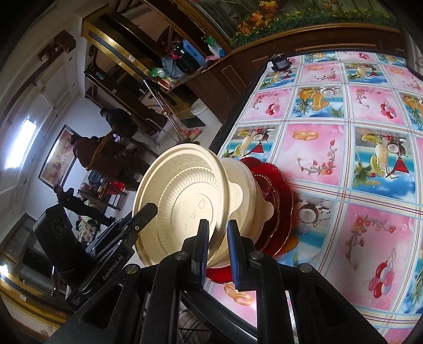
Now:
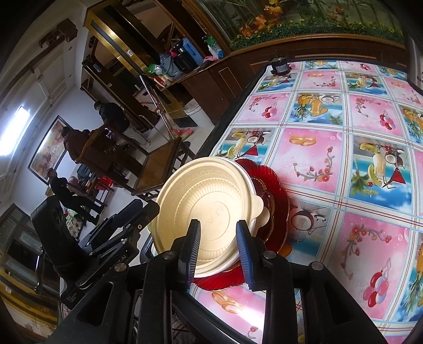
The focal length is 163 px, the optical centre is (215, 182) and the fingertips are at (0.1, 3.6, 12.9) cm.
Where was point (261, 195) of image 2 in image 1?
[266, 191]
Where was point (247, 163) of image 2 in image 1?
[252, 161]
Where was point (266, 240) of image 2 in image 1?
[272, 233]
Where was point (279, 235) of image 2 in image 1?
[284, 228]
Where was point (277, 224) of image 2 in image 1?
[283, 218]
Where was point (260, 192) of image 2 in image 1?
[266, 188]
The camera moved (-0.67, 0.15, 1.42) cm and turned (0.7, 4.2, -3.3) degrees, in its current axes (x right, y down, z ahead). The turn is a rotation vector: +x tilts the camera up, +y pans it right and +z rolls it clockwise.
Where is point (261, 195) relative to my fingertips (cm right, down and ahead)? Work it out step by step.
In image 1: (266, 191)
Lens distortion: small
With the camera's turn undone = (266, 191) rotated by (-0.7, -4.2, 3.3) degrees = (253, 195)
Disparity in x = 253 - 261 = -8 px, too small to triangulate
Depth by eye ~ 22.8 cm
Right of the camera ~ 6.6 cm
Down from the camera ~ 1.9 cm
From the fingertips = (right, down, depth) - fingertips = (6.6, 1.9, 22.8) - (0.1, 3.6, 12.9) = (6.5, -1.7, 9.9) cm
Between the fingers? no
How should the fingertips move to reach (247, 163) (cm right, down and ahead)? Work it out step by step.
In image 1: (252, 161)
Lens distortion: small
With the camera's turn undone = (252, 161) rotated by (-0.7, -4.2, 3.3) degrees = (241, 165)
Disparity in x = 241 - 247 = -6 px, too small to triangulate
Depth by eye ~ 25.5 cm
Right of the camera = (x - centre x) * depth / focal length = (247 - 215) * 25.5 / 163 = 5.0 cm
Down from the camera = (y - centre y) * depth / focal length = (163 - 182) * 25.5 / 163 = -3.0 cm
From the fingertips = (right, down, depth) - fingertips = (5.0, -3.0, 25.5) - (0.1, 3.6, 12.9) = (4.9, -6.6, 12.6) cm
Between the fingers? no
